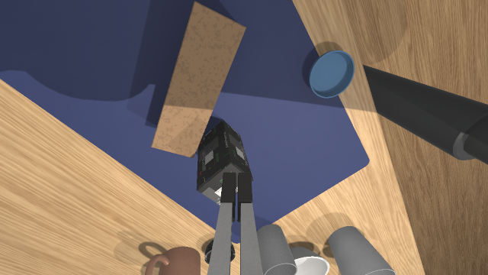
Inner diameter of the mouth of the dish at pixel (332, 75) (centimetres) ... 5.2
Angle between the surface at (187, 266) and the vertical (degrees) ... 1
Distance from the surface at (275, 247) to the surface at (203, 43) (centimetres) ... 31.2
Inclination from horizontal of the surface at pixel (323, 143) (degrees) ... 0
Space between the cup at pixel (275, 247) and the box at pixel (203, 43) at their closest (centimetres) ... 21.1
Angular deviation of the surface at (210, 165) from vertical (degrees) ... 0
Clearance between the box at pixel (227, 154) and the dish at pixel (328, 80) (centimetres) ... 10.4
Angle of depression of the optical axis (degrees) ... 59
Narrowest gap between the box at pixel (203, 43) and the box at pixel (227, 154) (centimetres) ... 0.6
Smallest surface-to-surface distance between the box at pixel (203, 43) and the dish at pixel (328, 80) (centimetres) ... 9.2
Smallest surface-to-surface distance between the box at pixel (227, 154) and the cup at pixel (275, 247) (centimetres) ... 17.3
